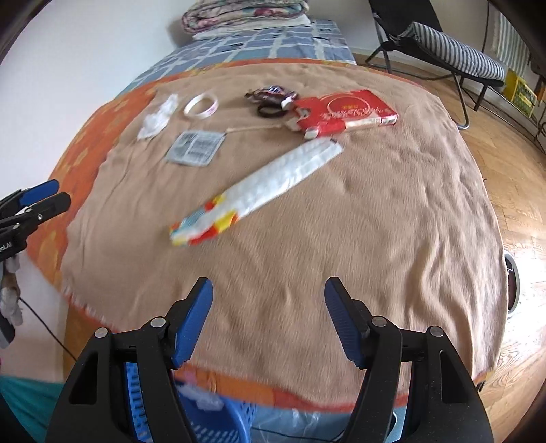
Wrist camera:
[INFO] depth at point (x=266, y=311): 16.3 centimetres.
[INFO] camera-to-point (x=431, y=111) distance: 26.1 centimetres.
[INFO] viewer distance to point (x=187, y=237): 18.7 centimetres.
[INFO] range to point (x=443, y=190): 19.0 centimetres.
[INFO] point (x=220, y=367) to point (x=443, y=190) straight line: 31.1 centimetres.
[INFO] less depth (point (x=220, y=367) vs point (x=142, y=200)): Point (x=220, y=367).
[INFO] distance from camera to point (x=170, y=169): 24.6 centimetres.
